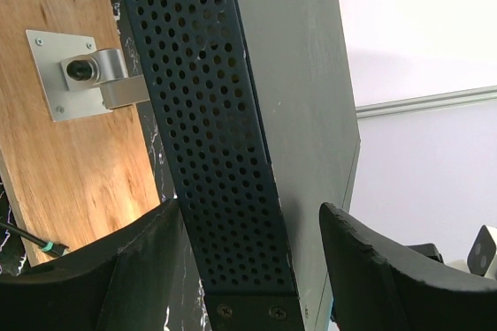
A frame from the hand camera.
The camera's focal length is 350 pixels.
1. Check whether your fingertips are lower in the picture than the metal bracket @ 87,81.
Yes.
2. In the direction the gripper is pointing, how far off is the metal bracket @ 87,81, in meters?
Approximately 0.243 meters.
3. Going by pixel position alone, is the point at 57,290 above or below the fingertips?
In the picture, the point at 57,290 is below the fingertips.
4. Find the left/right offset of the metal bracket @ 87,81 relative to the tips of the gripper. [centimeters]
Something like 19.4 centimeters to the left.
